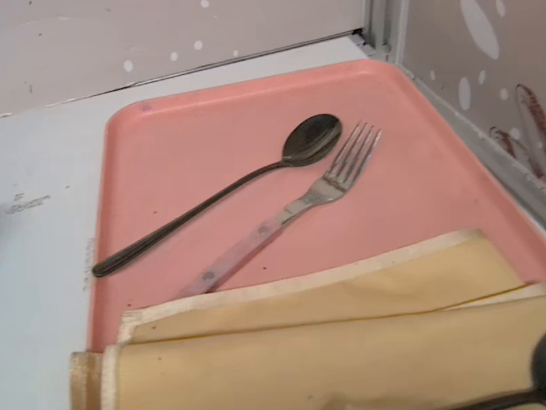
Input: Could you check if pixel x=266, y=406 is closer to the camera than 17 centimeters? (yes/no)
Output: no
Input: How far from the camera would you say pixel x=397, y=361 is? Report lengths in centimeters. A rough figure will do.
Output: Roughly 23 centimeters from the viewpoint.
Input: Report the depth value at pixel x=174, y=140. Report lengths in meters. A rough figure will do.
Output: Approximately 0.40 meters.
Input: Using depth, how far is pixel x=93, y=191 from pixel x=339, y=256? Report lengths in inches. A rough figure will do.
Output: I'd say 8 inches.
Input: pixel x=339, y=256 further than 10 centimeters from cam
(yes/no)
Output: yes
